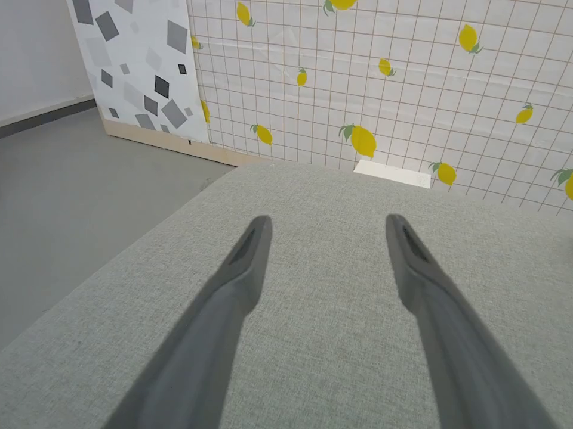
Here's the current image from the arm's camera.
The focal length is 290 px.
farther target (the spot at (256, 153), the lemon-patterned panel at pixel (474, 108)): the spot at (256, 153)
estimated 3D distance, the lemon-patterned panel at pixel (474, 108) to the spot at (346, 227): 25.3 inches
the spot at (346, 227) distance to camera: 11.8 inches
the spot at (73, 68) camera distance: 59.3 inches
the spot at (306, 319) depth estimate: 8.5 inches
